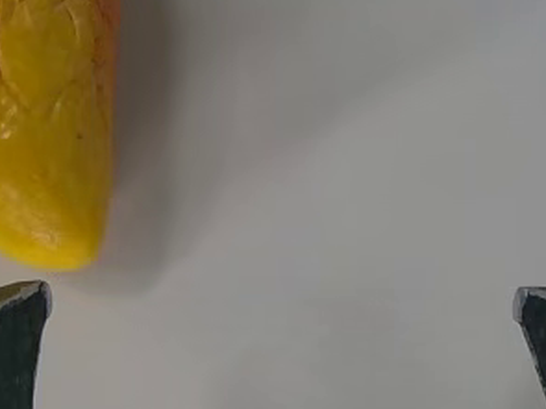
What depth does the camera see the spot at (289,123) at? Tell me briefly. It's about 8.0 in away.
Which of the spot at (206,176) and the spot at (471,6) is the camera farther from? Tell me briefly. It would be the spot at (471,6).
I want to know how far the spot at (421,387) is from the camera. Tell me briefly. Its depth is about 7.3 in.
